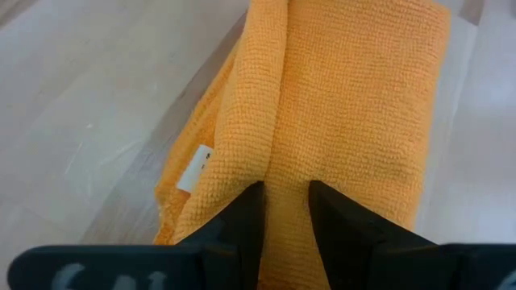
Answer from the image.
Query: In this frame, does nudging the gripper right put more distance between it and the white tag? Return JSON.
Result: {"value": true}
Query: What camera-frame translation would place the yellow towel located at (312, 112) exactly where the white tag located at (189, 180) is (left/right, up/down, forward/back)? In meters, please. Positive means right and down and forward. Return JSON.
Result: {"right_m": -0.048, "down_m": 0.027, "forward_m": -0.010}
